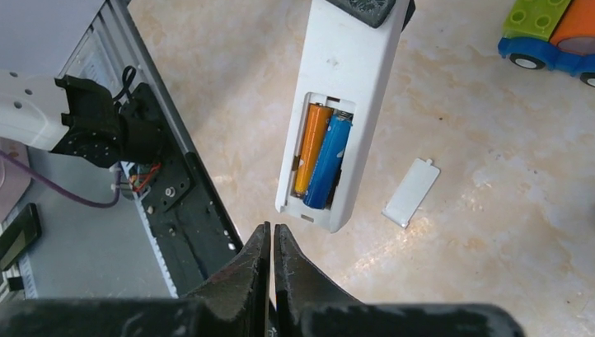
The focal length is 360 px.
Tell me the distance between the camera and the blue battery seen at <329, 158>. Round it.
About 16 centimetres from the camera.

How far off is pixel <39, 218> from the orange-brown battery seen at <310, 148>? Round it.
About 73 centimetres apart.

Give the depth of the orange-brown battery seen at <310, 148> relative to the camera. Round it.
Around 16 centimetres.

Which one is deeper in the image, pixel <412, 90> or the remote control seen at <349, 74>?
Probably pixel <412, 90>.

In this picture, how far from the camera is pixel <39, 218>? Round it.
67 centimetres or so.

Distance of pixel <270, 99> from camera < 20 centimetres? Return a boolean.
False

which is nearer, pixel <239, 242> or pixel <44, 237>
That's pixel <239, 242>.

